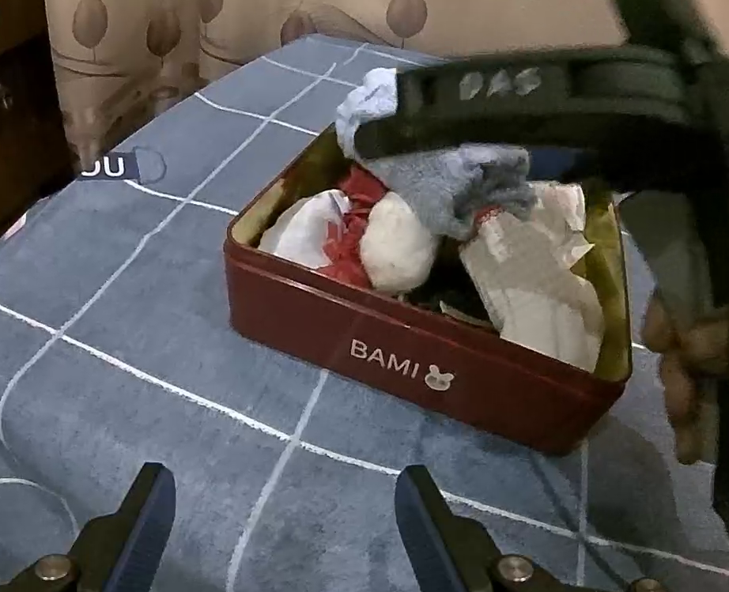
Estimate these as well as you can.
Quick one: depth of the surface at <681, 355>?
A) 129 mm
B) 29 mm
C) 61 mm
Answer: A
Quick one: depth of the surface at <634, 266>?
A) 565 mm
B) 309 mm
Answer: B
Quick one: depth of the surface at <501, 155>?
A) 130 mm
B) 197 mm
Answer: B
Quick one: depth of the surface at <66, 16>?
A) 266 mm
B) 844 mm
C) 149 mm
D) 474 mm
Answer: D
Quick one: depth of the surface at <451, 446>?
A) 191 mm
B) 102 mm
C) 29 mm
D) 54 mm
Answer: A
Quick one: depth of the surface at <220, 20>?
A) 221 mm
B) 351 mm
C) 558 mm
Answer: C
